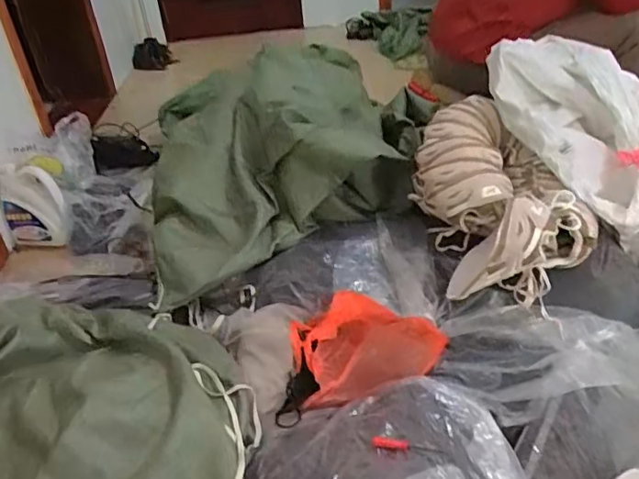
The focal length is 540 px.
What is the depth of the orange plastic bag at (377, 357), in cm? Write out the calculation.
Endpoints: (295, 373), (433, 323)
True size: about 25.7 cm
Size in pixels = sqrt((433 - 295)^2 + (373 - 323)^2) = 147 px
Distance = focal length * true size / size in pixels = 540 * 25.7 / 147 = 94.4 cm
